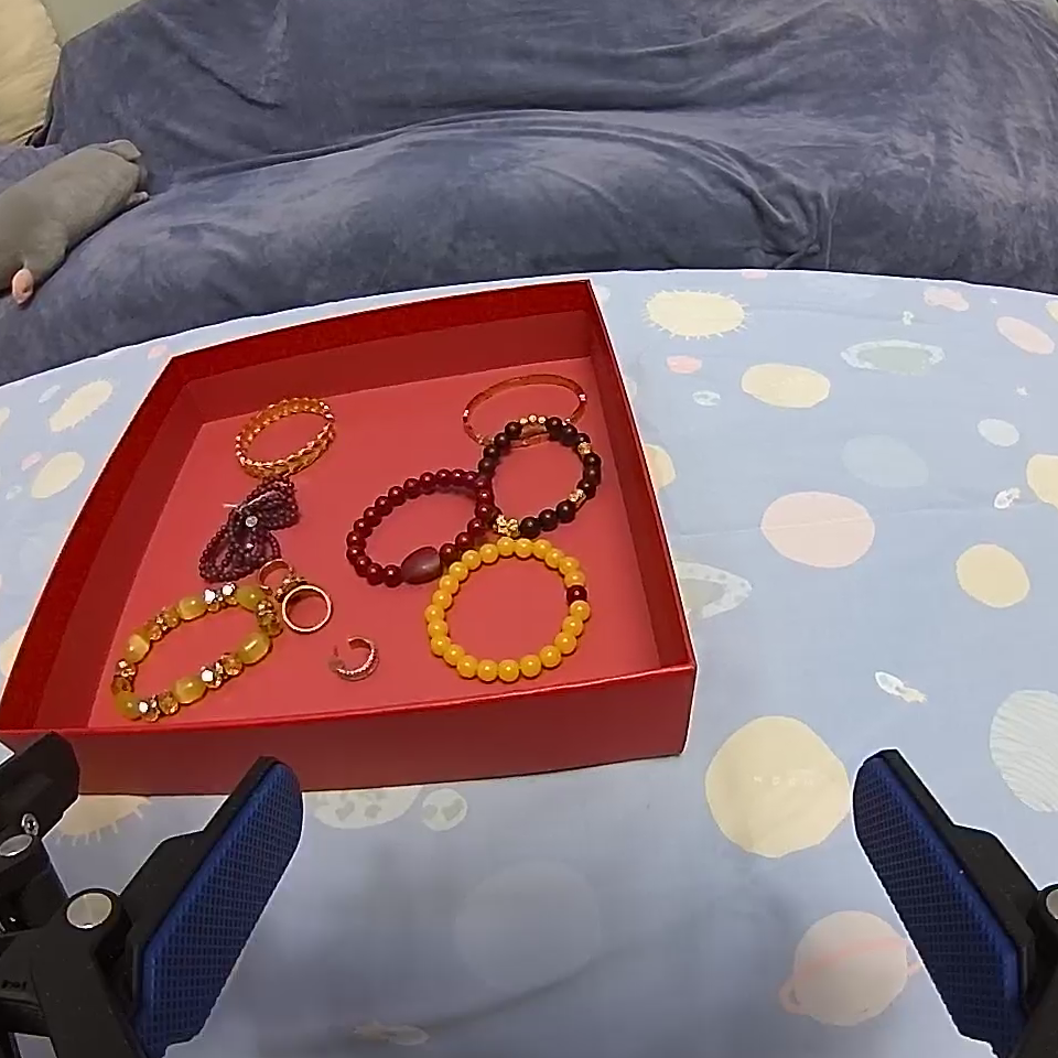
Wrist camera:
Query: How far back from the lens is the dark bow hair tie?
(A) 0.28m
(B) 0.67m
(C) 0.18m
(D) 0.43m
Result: A
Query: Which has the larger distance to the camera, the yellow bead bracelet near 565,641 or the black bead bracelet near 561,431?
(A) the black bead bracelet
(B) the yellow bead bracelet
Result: A
